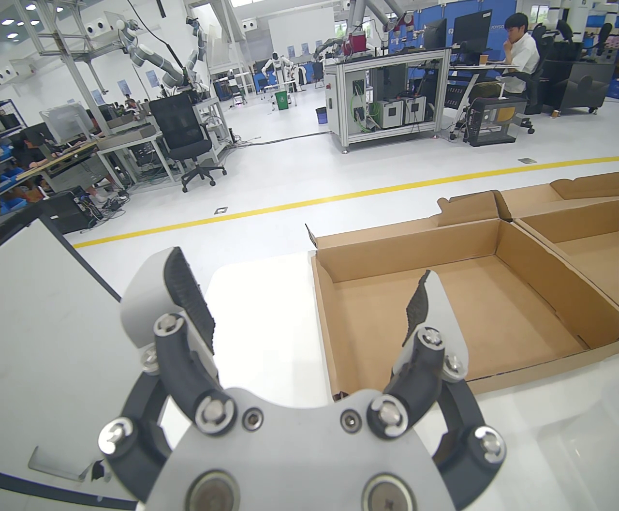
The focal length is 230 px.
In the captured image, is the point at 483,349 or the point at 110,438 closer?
the point at 110,438

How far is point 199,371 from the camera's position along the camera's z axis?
0.072 metres

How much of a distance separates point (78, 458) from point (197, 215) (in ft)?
7.339

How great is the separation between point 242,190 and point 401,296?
249.0 centimetres

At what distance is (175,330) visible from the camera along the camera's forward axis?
0.076m

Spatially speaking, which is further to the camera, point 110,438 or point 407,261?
point 407,261

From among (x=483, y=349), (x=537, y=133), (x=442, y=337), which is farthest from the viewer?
(x=537, y=133)

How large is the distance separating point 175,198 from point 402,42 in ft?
11.345

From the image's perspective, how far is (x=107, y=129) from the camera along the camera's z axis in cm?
318.6

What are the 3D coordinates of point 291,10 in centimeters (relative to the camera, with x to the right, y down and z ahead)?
(-22.7, -545.2, 473.5)

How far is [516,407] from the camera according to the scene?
223mm

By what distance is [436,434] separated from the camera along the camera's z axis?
0.723 feet

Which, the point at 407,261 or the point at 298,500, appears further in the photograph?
the point at 407,261

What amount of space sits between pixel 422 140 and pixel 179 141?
3.029 metres

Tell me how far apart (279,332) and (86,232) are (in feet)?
10.987

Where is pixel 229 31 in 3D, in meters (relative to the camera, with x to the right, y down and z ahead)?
(-1.624, -5.110, 4.876)

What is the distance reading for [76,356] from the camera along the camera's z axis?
408 millimetres

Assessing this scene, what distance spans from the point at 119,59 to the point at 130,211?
9.133 feet

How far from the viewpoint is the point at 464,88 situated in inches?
98.48

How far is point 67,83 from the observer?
3290mm

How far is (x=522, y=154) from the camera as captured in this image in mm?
2156

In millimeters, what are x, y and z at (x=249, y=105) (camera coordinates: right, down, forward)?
(-1343, -3936, 5816)

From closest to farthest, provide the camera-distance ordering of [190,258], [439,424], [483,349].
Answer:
[439,424]
[483,349]
[190,258]
